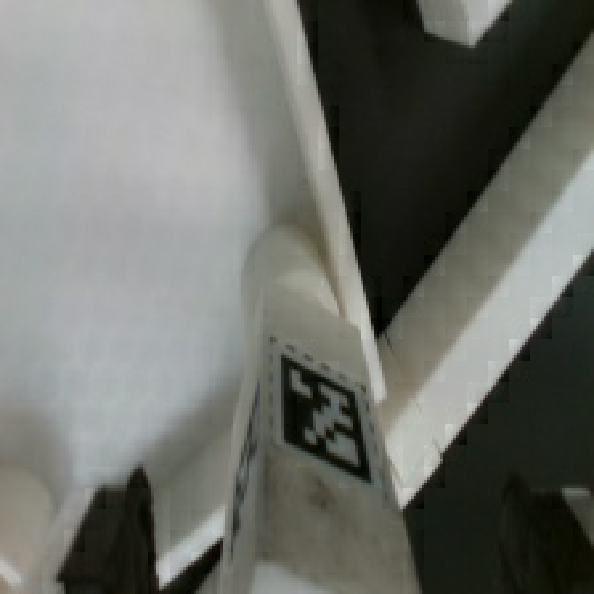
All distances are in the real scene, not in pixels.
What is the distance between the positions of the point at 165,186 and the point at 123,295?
0.03 m

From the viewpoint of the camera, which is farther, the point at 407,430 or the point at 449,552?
the point at 449,552

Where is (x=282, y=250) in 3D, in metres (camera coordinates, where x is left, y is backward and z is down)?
(0.007, -0.144, -0.008)

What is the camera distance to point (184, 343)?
155 mm

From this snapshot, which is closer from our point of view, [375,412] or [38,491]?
[375,412]

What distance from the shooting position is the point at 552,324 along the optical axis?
19.6cm

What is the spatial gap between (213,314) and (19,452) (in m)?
0.07

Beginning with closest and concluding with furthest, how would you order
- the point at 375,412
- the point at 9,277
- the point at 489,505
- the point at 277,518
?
the point at 277,518
the point at 375,412
the point at 9,277
the point at 489,505

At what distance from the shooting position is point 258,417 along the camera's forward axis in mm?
86

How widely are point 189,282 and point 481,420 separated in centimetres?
14.0

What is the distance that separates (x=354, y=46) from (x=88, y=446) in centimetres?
12.7

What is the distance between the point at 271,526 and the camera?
6.9cm

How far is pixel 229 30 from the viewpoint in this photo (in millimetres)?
136

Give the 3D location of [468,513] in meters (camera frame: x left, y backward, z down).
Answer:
(-0.084, -0.213, 0.063)

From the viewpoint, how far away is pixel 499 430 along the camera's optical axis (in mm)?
204

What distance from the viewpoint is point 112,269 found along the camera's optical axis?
0.468 ft

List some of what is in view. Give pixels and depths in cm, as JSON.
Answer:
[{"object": "leg", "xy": [319, 399], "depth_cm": 9.7}]

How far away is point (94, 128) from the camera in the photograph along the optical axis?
13.2cm
